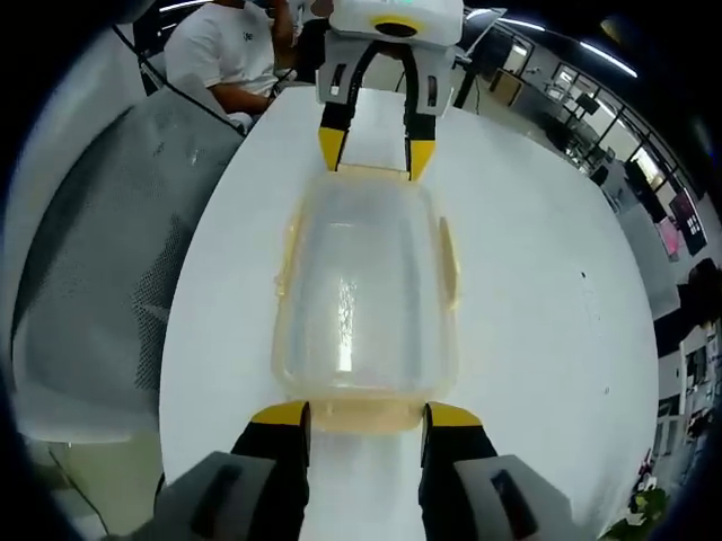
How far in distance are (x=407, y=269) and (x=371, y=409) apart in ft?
0.498

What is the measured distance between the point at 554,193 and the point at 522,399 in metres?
0.454

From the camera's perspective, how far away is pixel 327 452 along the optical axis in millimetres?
161

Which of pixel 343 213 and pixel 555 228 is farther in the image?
pixel 555 228

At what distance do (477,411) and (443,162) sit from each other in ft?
1.145

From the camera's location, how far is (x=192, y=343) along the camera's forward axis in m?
0.180

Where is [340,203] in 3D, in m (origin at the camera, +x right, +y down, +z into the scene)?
(-0.025, -0.096, 0.257)

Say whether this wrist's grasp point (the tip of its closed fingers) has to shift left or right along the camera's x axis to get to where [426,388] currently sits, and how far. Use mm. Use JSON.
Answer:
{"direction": "right", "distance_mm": 46}

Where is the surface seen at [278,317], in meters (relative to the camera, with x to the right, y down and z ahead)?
(-0.075, 0.026, 0.202)

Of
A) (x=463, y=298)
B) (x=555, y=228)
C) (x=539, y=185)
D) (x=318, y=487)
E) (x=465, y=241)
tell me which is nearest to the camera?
(x=318, y=487)

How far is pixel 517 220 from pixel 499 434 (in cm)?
29.7

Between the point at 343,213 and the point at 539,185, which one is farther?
the point at 539,185

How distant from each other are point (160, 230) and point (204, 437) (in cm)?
23.7

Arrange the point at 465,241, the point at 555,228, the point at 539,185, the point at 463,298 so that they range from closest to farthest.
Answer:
the point at 463,298, the point at 465,241, the point at 555,228, the point at 539,185

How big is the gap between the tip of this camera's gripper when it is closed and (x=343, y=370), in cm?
7.0

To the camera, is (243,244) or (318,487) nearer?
(318,487)

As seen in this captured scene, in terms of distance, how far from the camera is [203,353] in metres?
0.179

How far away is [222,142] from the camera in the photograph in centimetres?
27.6

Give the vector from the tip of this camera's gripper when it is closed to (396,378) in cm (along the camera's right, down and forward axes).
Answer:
(1.8, 2.2, 6.6)

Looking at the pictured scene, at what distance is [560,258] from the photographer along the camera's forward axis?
0.934ft

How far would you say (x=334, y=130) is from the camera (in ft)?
0.511

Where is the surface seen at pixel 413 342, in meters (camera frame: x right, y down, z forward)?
(0.046, 0.049, 0.208)

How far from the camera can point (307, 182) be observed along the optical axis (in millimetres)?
272

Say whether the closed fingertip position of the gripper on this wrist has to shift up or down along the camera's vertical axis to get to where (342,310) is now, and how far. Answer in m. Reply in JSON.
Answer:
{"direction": "up", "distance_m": 0.035}

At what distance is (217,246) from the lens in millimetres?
223

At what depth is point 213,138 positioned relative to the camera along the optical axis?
25.8cm

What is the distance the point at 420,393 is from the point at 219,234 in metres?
0.264
